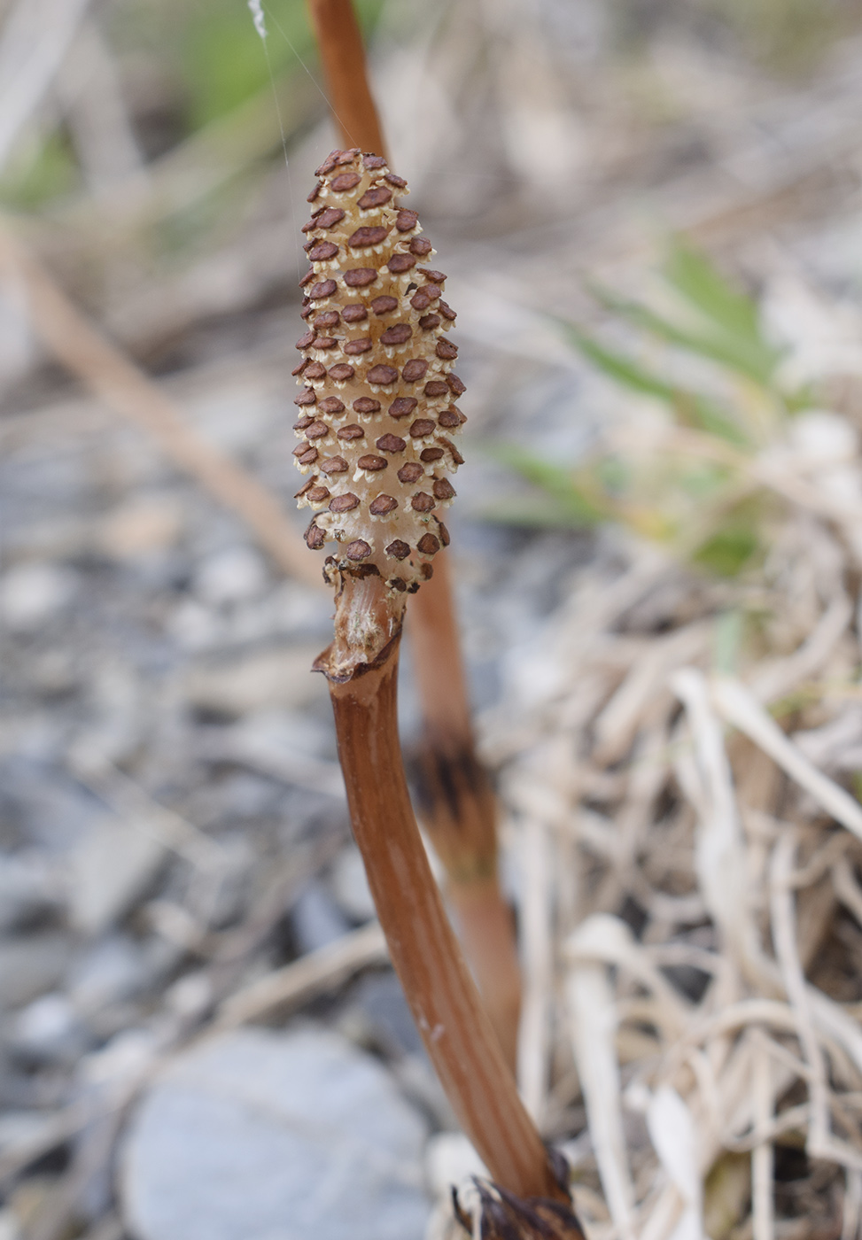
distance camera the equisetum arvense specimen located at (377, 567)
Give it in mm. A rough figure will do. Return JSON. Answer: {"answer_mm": 98}
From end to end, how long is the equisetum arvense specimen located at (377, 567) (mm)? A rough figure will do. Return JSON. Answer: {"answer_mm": 62}
